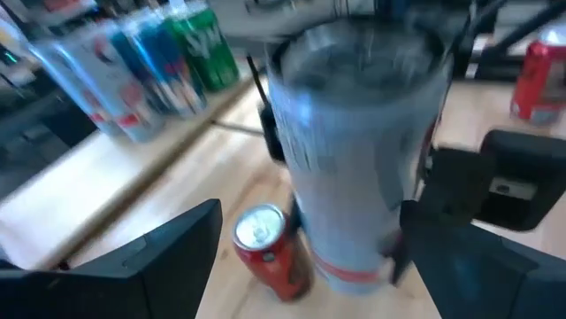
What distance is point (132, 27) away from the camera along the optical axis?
35.4 cm

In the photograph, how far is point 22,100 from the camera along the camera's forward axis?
2193 mm

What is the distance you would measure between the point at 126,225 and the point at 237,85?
1.065 feet

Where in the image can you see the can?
[355, 151]

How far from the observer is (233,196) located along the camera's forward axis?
497 millimetres

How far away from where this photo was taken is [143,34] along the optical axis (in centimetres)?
34.4

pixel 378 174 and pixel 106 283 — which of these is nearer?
pixel 106 283

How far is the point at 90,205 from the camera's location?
0.341 meters

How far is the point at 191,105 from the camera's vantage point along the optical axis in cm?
41.6

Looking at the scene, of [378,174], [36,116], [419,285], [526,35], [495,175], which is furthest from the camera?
[36,116]

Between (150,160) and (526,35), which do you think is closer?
(150,160)

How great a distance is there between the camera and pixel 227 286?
37.8cm

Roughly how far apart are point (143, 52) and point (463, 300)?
0.400m

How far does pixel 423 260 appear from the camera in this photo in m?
0.092

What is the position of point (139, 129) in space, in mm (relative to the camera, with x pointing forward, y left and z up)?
(407, 208, 46)

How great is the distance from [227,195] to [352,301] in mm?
271

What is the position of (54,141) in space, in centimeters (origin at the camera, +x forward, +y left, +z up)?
(274.7, 224.0, 20.5)

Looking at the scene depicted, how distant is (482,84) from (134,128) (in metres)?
0.594
